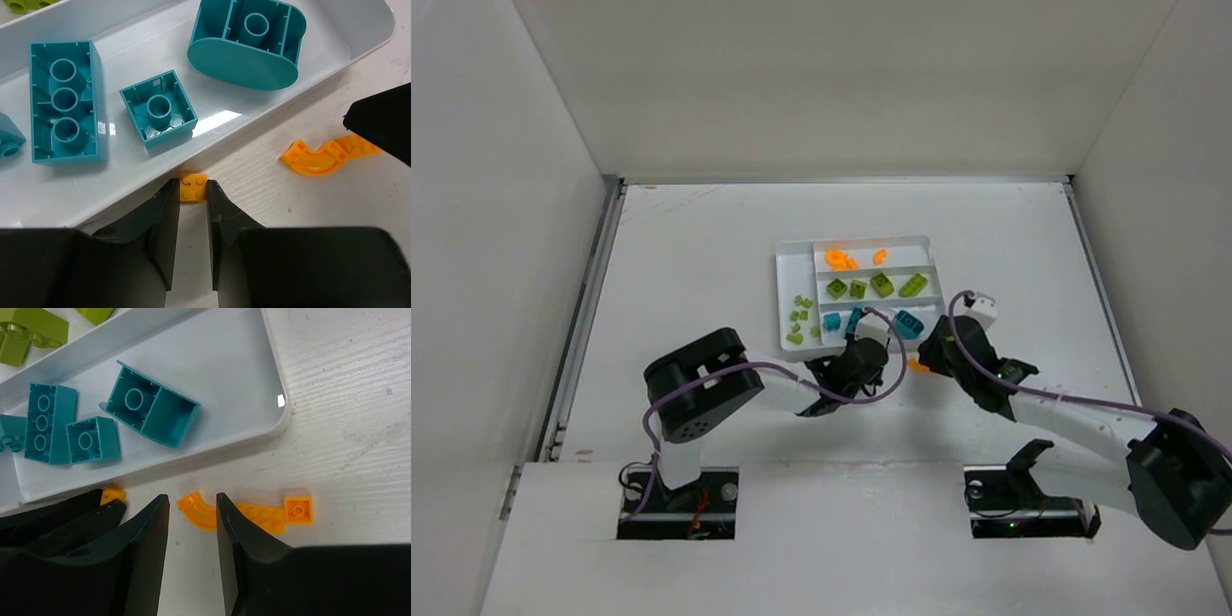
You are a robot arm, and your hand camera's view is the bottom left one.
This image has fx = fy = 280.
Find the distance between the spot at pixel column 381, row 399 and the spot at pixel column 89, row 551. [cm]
~16.6 cm.

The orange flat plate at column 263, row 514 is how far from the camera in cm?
~17.3 cm.

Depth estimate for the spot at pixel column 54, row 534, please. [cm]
~16.8 cm.

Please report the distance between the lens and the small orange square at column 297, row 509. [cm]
~16.6 cm.

